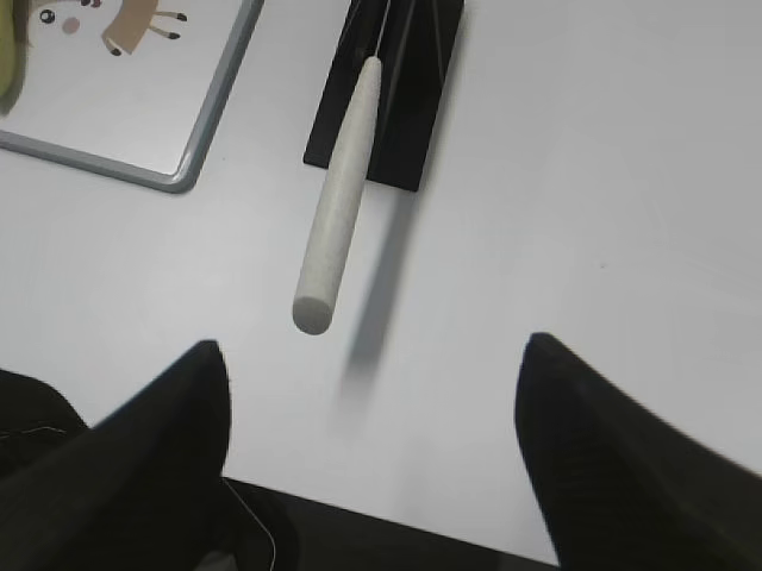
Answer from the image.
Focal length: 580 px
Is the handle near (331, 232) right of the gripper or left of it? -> left
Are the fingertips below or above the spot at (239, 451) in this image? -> above
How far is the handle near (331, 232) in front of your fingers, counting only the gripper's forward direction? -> 0.136 meters
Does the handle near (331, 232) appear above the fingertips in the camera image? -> yes
